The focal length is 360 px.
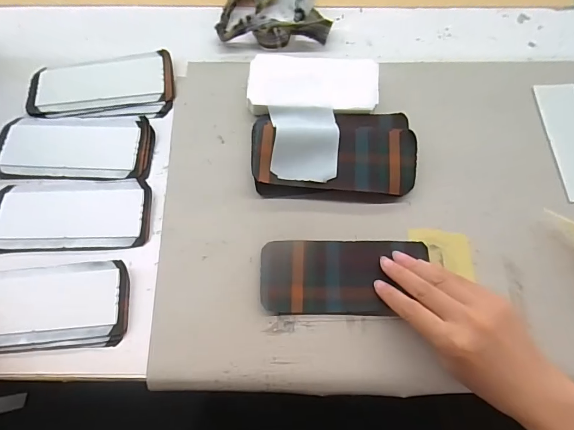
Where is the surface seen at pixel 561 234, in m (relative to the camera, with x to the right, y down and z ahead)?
(0.283, 0.020, 0.374)

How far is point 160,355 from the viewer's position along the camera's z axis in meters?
0.339

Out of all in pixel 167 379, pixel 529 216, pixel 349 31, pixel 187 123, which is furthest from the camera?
pixel 349 31

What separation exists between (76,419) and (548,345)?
1184mm

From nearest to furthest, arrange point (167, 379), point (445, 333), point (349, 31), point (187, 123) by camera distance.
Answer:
point (445, 333), point (167, 379), point (187, 123), point (349, 31)

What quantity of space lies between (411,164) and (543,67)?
22.3 centimetres

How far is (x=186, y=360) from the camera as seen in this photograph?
1.112 feet

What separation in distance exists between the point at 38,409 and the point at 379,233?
1.086 meters

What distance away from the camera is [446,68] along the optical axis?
456 mm

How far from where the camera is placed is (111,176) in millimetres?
398

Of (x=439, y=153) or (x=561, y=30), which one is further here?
(x=561, y=30)

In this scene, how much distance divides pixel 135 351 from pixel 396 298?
0.247 meters

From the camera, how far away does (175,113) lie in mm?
430

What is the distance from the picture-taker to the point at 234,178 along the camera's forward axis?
40.1 cm

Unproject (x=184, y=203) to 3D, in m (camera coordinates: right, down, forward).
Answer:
(-0.111, -0.013, 0.393)

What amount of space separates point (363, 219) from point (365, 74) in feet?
0.564

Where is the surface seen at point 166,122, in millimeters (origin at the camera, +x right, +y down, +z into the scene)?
(-140, -108, 426)

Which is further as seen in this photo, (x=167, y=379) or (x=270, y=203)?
(x=270, y=203)

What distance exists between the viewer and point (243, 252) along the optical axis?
1.224ft

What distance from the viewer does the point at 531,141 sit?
0.412 metres

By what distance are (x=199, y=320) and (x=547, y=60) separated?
0.505 meters

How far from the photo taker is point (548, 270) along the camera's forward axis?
1.178 feet

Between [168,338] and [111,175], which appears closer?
[168,338]
